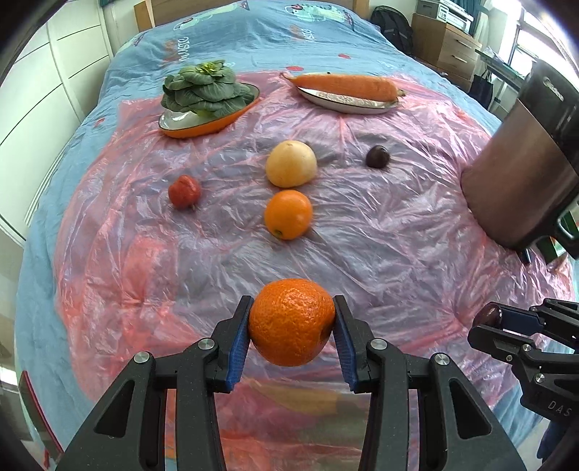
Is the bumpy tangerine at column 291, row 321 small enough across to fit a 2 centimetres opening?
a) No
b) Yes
a
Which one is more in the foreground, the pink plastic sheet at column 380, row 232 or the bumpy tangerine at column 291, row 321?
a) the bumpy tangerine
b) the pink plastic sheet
a
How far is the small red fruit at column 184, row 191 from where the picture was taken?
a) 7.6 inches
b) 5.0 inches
a
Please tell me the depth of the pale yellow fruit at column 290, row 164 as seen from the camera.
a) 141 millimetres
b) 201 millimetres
b
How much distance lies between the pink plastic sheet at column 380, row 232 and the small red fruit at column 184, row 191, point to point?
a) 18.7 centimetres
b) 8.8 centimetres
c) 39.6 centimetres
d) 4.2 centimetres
a
